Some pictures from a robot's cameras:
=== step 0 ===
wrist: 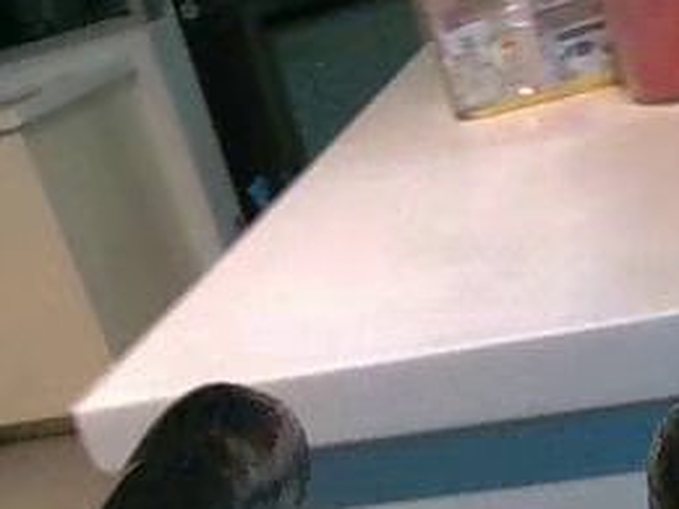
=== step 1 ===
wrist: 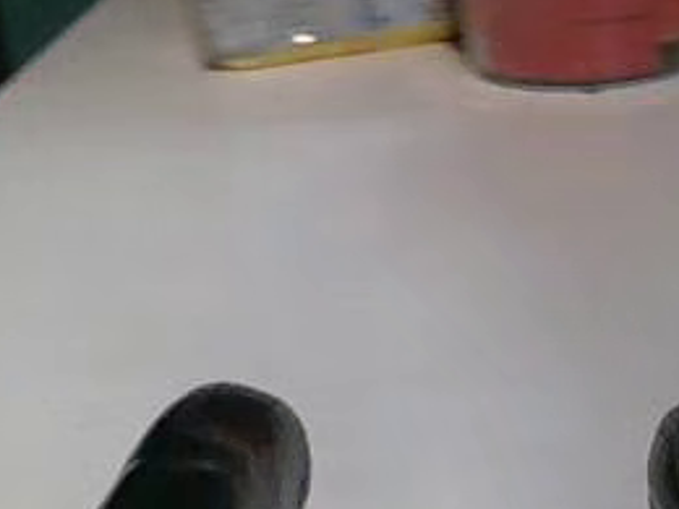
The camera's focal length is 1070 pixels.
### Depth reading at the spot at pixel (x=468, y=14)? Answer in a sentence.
The range from the camera to the spot at pixel (x=468, y=14) is 47.2 centimeters.

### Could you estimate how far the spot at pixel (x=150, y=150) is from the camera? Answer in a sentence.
The estimated depth of the spot at pixel (x=150, y=150) from the camera is 44.9 centimeters.

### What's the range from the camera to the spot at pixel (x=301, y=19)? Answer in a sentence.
The picture puts the spot at pixel (x=301, y=19) at a depth of 54.3 centimeters.

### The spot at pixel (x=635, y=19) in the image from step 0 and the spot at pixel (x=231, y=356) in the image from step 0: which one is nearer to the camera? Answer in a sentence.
Between the spot at pixel (x=635, y=19) in the image from step 0 and the spot at pixel (x=231, y=356) in the image from step 0, the one more in the foreground is the spot at pixel (x=231, y=356) in the image from step 0.

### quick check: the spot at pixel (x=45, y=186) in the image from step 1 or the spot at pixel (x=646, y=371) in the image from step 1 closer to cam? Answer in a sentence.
In the depth comparison of the spot at pixel (x=45, y=186) in the image from step 1 and the spot at pixel (x=646, y=371) in the image from step 1, the closer one is the spot at pixel (x=646, y=371) in the image from step 1.

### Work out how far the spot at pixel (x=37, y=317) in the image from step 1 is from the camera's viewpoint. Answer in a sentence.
The distance between the lens and the spot at pixel (x=37, y=317) in the image from step 1 is 31.3 centimeters.

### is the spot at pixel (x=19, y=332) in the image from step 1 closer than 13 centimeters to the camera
No.

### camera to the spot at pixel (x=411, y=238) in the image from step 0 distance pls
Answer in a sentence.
The spot at pixel (x=411, y=238) in the image from step 0 is at a depth of 57.8 centimeters.

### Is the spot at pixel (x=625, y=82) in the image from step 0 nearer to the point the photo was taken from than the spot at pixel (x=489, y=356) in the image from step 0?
No.

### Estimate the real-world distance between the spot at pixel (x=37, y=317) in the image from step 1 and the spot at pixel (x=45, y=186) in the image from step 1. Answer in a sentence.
Measured in 3D, the distance from the spot at pixel (x=37, y=317) in the image from step 1 to the spot at pixel (x=45, y=186) in the image from step 1 is 12.3 centimeters.

